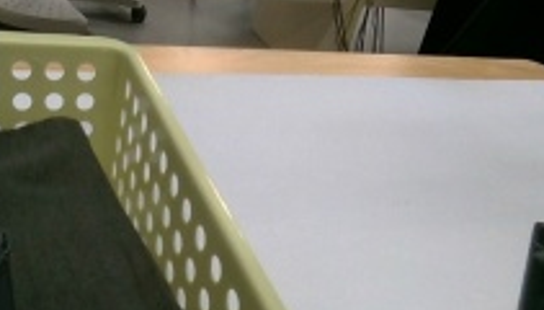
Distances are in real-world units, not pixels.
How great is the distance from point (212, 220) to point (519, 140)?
1.284 ft

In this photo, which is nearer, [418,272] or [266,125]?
[418,272]

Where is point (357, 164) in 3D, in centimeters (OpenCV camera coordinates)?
(5.8, 0.7, 40.1)

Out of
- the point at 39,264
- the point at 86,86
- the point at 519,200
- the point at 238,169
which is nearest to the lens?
the point at 39,264

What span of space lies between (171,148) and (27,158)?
57 millimetres

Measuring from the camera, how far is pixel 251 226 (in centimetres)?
31.4

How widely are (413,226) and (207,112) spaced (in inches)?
6.43

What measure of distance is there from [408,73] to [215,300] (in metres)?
0.49

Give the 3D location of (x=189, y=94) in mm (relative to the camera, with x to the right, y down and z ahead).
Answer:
(-63, -45, 426)

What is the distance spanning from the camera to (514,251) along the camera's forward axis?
358 mm

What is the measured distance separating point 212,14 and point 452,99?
1938 millimetres

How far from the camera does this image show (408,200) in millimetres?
377

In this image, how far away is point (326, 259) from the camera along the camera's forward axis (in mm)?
306

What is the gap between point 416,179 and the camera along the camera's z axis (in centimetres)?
40.3

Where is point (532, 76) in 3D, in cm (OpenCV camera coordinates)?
(30.7, -9.1, 71.6)

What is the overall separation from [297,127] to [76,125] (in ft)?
0.69

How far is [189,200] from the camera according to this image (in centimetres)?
20.0

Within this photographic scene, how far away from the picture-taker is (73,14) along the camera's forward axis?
176.9cm

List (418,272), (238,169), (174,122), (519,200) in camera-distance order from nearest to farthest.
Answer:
(174,122) → (418,272) → (238,169) → (519,200)

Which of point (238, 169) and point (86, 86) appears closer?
point (86, 86)

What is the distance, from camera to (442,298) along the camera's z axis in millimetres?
304

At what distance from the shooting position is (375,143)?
43.2 centimetres

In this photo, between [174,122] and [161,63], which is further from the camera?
[161,63]
